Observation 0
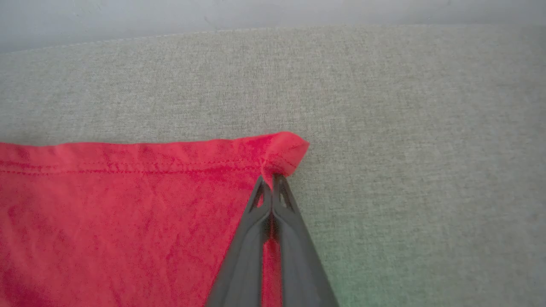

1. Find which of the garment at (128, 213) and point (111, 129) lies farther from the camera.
point (111, 129)
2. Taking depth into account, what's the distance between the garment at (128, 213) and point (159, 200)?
about 1.9cm
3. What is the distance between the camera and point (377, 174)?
about 12.5cm
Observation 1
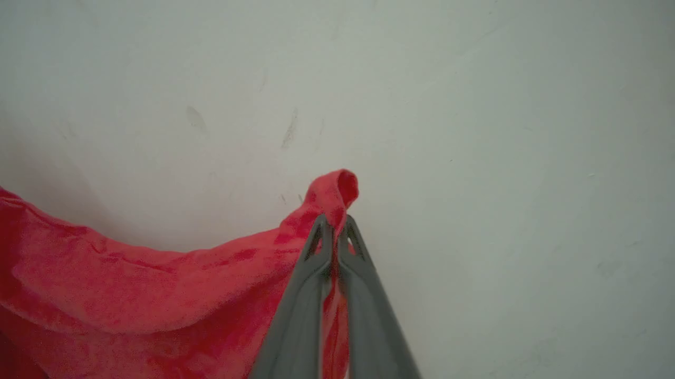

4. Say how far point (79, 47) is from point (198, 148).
about 9.1cm
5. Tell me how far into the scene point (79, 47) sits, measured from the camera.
about 15.2cm
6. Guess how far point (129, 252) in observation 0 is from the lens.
about 11.4cm
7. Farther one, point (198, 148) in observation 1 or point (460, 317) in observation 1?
point (460, 317) in observation 1
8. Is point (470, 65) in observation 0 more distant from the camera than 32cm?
nope
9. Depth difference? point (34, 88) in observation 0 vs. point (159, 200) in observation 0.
about 3.6cm
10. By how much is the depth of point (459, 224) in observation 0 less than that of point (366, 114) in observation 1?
5.0cm
